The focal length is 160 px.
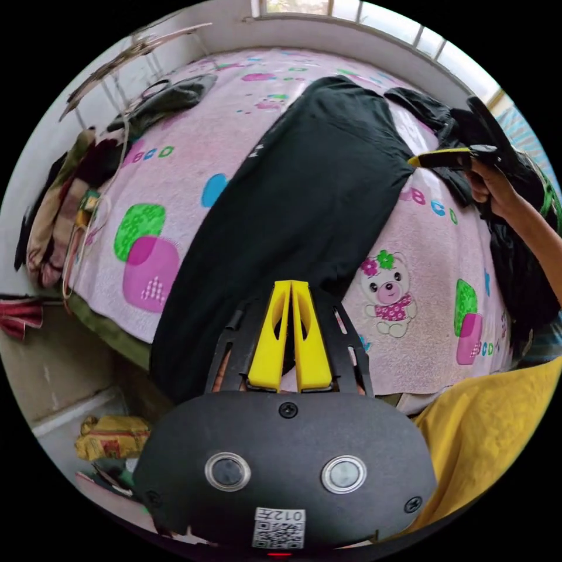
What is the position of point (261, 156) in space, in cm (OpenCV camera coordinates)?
(-3.9, -23.1, 24.1)

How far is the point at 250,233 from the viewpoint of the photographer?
0.233m

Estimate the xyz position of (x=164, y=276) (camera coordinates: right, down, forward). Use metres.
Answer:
(-0.198, -0.015, 0.234)

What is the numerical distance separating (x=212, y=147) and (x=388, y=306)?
48.2 centimetres

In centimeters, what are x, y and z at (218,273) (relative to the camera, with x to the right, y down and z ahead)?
(-9.4, -1.8, 22.7)

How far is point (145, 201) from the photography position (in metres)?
0.250

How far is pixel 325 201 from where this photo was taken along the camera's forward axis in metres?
0.243

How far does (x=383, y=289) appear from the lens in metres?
0.252

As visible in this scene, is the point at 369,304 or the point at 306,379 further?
the point at 369,304

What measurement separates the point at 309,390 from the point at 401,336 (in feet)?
0.915

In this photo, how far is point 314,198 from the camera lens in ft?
0.797

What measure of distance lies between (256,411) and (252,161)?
0.326 m

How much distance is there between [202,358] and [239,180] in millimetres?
291

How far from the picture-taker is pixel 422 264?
0.849 feet

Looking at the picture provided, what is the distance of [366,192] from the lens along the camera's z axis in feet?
0.828

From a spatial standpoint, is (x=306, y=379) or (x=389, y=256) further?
(x=389, y=256)

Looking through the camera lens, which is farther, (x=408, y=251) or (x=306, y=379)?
(x=408, y=251)

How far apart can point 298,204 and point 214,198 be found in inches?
5.91

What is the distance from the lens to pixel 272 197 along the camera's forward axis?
0.240m

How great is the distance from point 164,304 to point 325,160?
15.20 inches

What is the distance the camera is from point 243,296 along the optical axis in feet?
0.725
